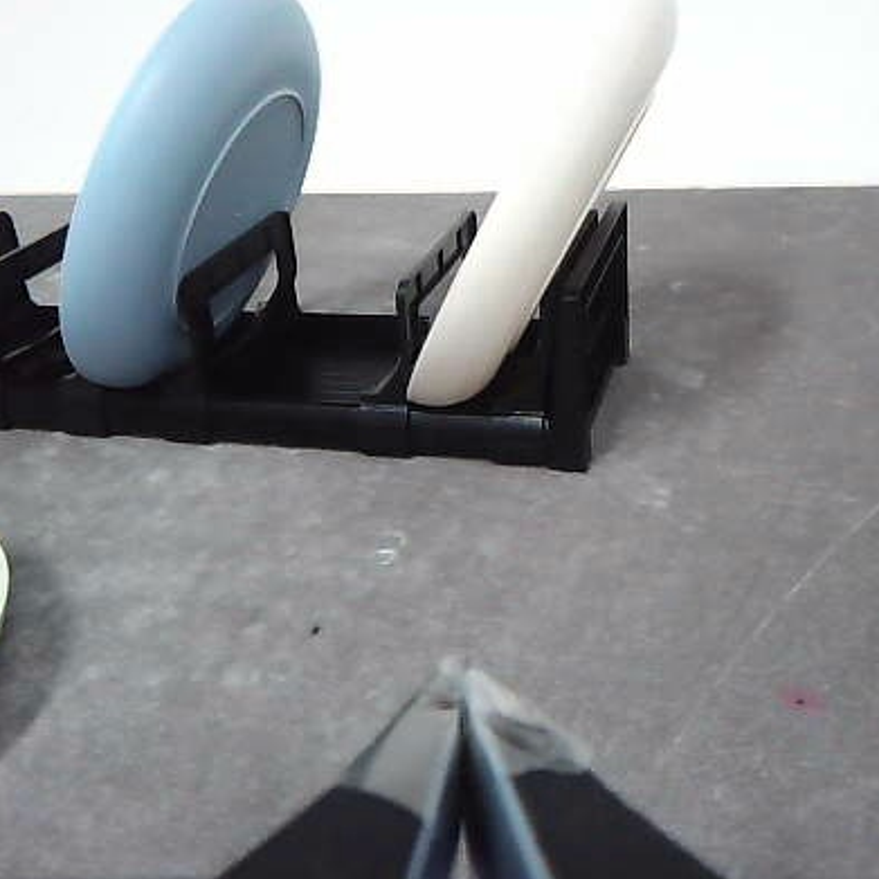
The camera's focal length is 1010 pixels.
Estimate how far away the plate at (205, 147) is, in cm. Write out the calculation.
True size ≈ 17.5 cm
Edge pixels: (70, 356), (301, 10)
Size in the image = √((301 − 70)² + (356 − 10)²) = 416 px
Distance = focal length × true size ÷ size in the image = 1010 × 17.5 ÷ 416 = 42.5 cm
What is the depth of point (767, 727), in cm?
29.3
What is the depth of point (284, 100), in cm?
44.6
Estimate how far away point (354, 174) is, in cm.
80.8
